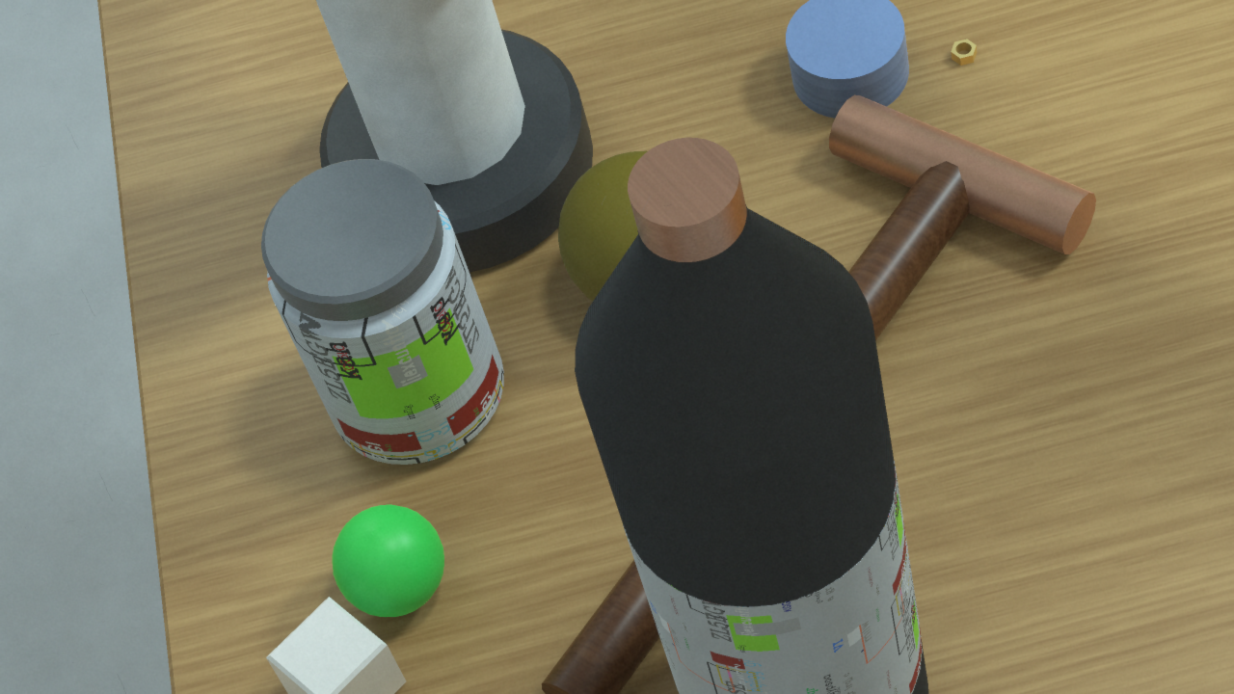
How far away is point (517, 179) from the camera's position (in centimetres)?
104.1

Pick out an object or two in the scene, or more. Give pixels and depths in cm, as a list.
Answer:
- ball [388, 561]: 94.2 cm
- bottle [749, 444]: 70.6 cm

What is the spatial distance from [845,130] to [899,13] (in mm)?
64

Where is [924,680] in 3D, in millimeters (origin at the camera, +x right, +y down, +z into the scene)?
(109, 118, 895)

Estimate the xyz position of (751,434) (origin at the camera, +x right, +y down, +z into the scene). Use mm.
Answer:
(38, 24, 704)

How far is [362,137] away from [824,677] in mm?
363

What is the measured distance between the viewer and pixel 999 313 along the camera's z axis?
1005 mm

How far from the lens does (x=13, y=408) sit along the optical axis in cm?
219.5

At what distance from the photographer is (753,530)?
2.414ft

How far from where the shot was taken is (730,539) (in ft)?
2.427

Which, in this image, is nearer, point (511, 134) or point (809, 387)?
point (809, 387)

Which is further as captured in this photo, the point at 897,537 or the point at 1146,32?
the point at 1146,32

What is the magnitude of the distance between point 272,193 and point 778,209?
0.225 metres

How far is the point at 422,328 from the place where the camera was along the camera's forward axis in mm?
942

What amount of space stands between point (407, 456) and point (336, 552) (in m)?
0.063

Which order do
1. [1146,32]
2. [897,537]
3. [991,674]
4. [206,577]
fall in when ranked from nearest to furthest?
[897,537] < [991,674] < [206,577] < [1146,32]

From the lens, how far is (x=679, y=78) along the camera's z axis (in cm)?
110.3

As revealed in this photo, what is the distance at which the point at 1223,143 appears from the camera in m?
1.034
